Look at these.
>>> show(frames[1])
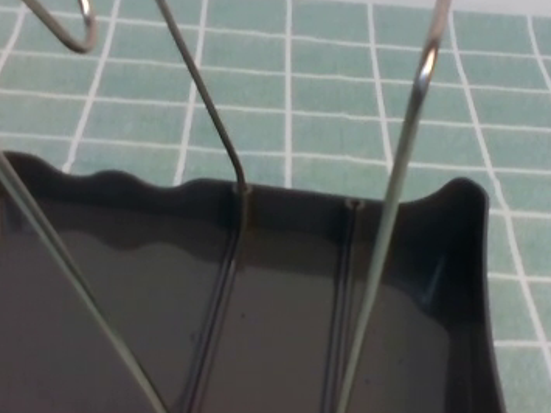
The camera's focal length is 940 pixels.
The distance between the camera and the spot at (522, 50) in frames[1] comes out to 65 cm.
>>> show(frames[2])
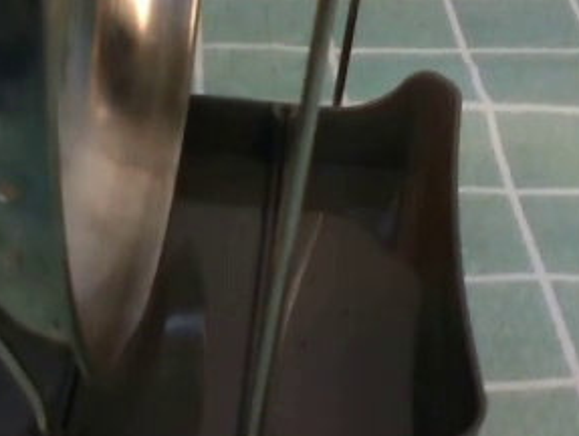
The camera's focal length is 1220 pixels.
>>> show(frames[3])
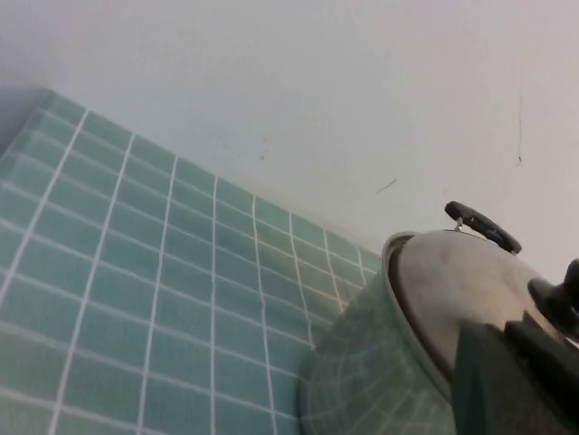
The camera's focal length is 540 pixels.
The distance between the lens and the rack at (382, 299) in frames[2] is 41 cm.
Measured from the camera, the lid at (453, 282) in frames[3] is 35 cm away.
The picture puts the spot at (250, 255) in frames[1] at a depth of 44 cm.
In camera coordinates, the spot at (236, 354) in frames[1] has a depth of 39 cm.
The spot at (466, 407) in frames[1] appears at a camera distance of 37 cm.
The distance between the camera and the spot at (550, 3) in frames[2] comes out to 57 cm.
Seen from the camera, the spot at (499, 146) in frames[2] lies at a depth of 48 cm.
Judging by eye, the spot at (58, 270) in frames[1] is 43 cm from the camera.
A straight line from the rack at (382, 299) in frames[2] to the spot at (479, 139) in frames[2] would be 11 cm long.
